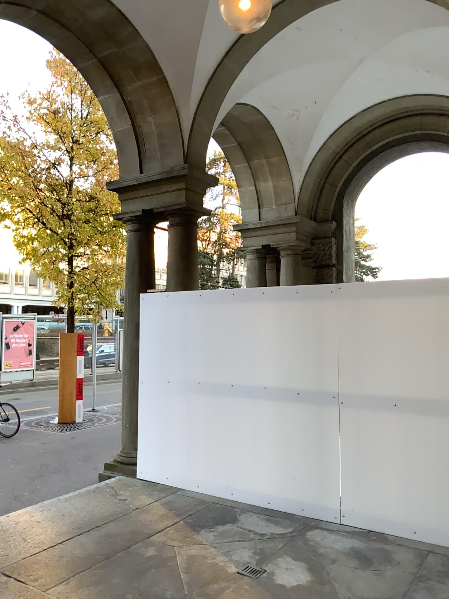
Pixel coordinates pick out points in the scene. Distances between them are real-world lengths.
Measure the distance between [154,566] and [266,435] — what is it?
1670 mm

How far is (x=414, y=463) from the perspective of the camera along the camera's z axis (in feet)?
13.2

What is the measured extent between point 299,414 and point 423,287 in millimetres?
1586

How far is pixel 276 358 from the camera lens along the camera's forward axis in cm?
479

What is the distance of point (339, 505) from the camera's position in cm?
432

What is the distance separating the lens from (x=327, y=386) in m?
4.48

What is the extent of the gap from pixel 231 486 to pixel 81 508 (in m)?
1.43

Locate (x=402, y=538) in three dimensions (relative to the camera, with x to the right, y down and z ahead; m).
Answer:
(1.42, 1.95, 3.95)

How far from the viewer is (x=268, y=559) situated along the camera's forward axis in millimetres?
3582

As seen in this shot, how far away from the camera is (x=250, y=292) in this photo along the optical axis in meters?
4.97

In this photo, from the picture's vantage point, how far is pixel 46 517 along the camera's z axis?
14.5 ft

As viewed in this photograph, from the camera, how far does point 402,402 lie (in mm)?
4105

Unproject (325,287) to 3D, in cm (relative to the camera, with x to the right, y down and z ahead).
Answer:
(94, -5, 459)

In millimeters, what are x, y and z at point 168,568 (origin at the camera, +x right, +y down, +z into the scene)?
(-382, 1907, 3436)

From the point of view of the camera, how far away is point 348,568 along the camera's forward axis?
11.3 ft
